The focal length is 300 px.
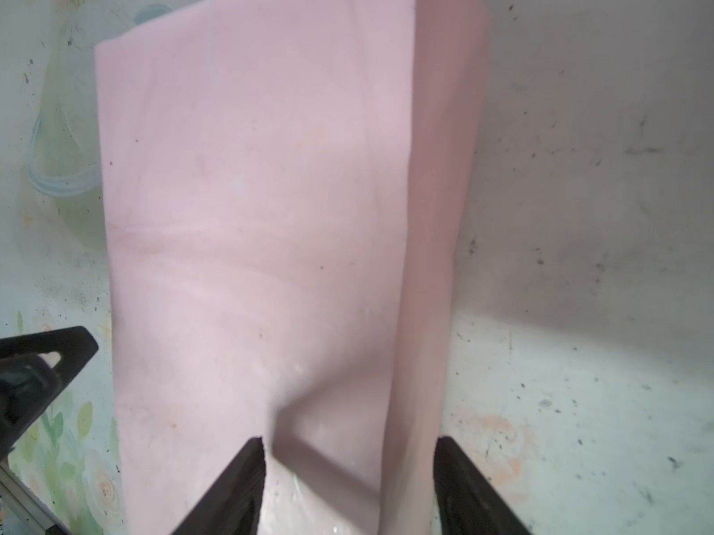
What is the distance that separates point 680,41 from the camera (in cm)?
11.0

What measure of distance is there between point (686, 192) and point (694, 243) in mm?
17

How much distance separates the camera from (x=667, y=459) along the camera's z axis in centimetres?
11.4

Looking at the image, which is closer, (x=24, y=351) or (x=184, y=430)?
(x=184, y=430)

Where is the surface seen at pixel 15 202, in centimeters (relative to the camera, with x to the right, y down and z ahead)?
(-40.8, -7.3, 35.3)

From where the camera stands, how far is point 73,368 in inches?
6.01

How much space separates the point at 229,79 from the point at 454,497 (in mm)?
122

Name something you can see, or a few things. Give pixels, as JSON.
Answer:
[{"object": "folded wall", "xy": [430, 277]}]

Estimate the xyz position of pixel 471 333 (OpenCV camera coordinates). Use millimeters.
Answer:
(54, 30, 142)

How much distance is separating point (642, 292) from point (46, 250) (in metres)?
0.50

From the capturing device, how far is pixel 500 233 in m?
0.14

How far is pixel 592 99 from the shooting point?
12.0 cm

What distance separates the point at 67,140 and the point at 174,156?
29.9cm

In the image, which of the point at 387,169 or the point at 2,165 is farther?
the point at 2,165

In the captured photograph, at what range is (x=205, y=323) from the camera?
101mm

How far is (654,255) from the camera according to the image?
0.374 feet

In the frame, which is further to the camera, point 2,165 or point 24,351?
point 2,165

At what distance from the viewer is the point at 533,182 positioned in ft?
0.42
